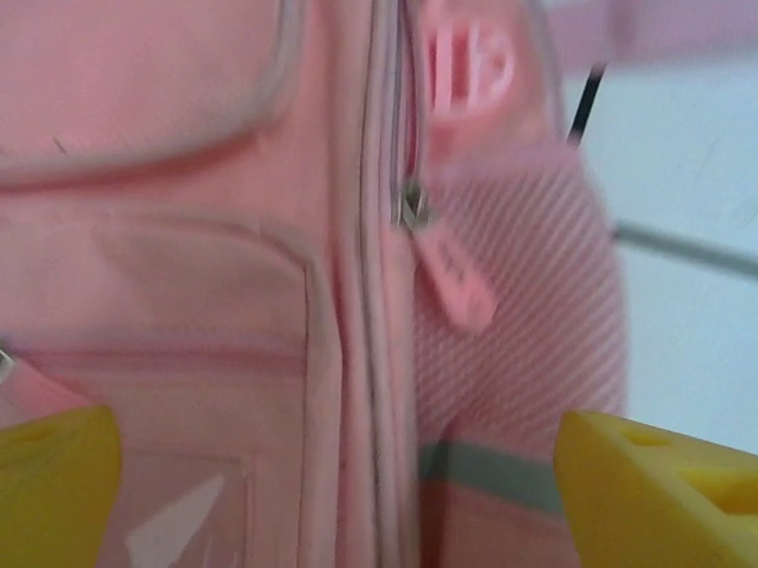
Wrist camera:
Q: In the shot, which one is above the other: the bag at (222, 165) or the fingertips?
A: the bag at (222, 165)
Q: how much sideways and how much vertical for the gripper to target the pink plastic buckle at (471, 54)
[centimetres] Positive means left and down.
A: [-4.0, -4.9]
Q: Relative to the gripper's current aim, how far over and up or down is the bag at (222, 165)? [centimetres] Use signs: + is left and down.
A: [3.1, -2.3]
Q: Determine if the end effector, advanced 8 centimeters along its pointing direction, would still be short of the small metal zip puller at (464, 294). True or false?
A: false
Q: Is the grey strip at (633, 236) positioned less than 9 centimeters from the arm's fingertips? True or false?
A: false
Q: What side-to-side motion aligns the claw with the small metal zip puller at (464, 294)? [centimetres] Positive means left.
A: -3.4
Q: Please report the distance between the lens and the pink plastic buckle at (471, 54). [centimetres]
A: 16.1
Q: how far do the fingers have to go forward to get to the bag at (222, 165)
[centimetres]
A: 7.6
